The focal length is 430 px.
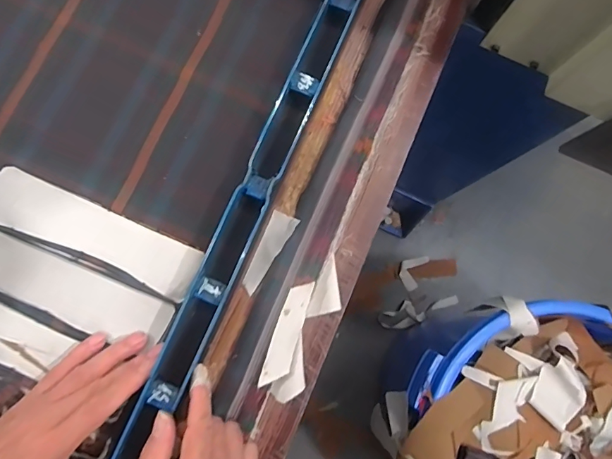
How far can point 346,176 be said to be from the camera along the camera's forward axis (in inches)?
16.62

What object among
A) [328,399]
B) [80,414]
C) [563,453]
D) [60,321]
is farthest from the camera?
[328,399]

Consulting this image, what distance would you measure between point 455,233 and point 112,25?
1.225 meters

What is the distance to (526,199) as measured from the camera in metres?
1.370

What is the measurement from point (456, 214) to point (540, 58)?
939 millimetres

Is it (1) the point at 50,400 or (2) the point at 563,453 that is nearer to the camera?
(1) the point at 50,400

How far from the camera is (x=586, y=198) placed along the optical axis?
4.499 feet

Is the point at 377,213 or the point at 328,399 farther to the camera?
the point at 328,399

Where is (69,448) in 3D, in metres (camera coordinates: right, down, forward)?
(-0.181, 0.166, 0.354)

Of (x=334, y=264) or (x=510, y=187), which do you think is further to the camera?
(x=510, y=187)

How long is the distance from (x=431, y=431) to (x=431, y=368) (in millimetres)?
103

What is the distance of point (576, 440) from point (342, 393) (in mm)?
682

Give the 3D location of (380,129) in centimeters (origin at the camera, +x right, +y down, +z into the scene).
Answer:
(7.8, -10.5, 43.9)

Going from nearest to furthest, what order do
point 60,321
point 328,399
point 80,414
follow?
point 80,414
point 60,321
point 328,399

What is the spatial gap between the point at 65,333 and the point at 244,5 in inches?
14.32

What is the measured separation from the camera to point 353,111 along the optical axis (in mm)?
434

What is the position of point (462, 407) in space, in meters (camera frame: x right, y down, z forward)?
(0.287, 0.321, 0.810)

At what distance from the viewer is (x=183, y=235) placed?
0.418 meters

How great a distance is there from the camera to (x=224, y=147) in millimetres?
424

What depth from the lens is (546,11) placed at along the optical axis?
451 mm

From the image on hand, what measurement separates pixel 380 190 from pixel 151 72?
26.2cm

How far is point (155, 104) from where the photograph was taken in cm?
42.6

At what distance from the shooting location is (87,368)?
38.7 centimetres
